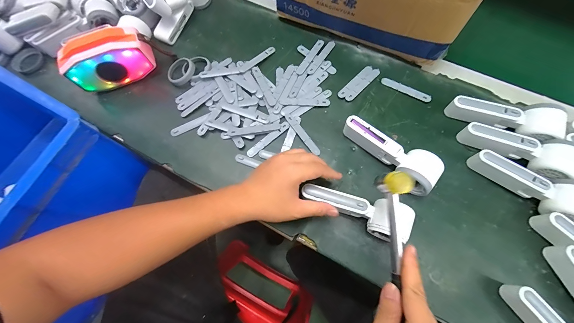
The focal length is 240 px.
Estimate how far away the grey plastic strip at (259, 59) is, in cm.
49.2
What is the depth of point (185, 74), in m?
0.48
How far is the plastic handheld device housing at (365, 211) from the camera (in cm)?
37.3
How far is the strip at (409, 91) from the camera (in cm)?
46.0
